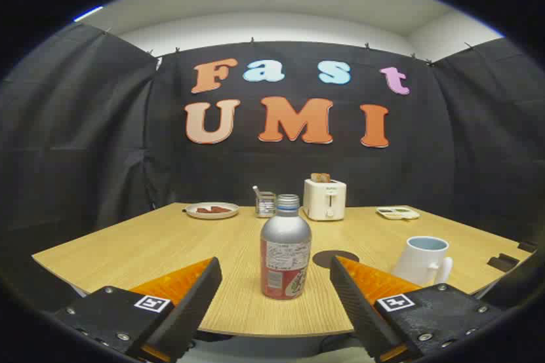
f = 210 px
Seen from the camera, which is farther off, the white cup or the white toaster? Use a full sentence.
Between the white cup and the white toaster, the more distant from the lens is the white toaster.
How far does the silver bottle lie from the point of view of this shot? A rough figure will do. Use a full sentence.
Judging by eye, the silver bottle is 225 mm from the camera.
Depth of the wooden table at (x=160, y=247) from the viewer? A rough figure will do. Use a full sentence.
The camera depth at the wooden table is 423 mm.
In the real world, how wide is the silver bottle? A rough figure will do. Use a full sentence.
The width across the silver bottle works out to 58 mm.
